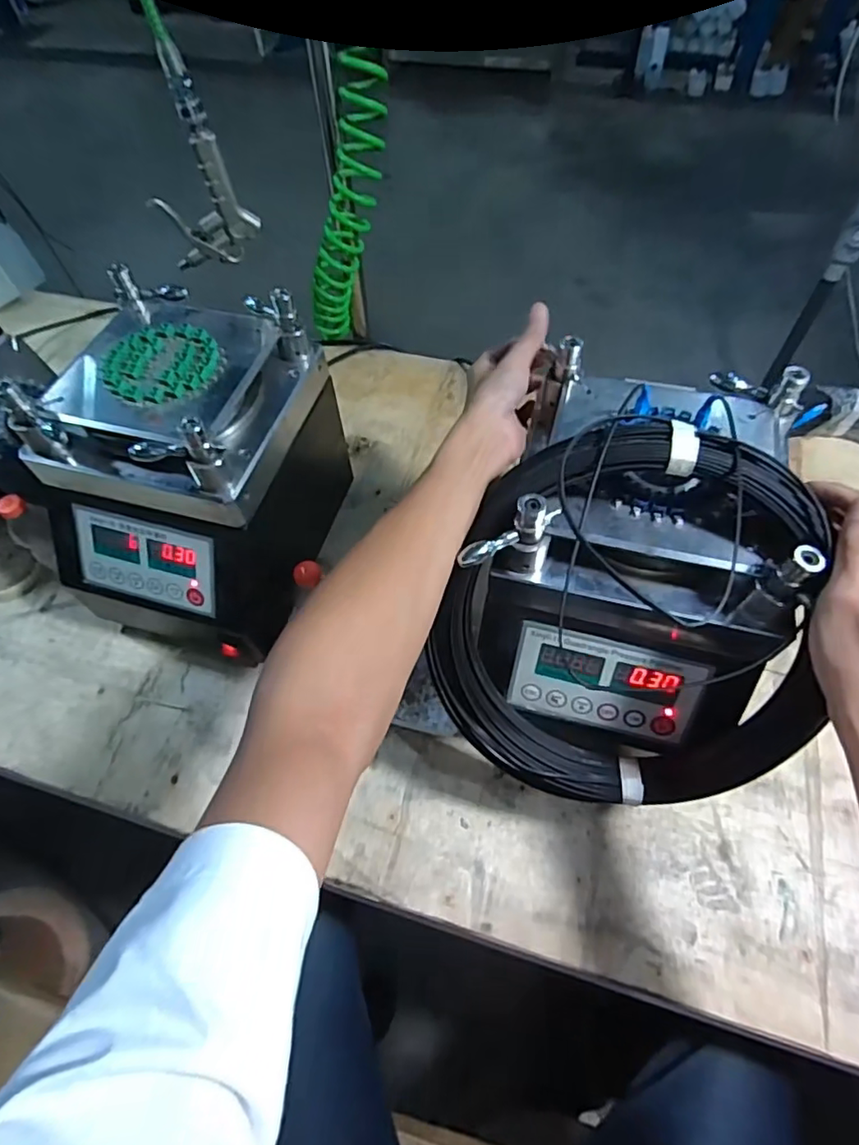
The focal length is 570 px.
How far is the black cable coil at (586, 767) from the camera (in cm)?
42.5
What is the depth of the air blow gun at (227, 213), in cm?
53.7
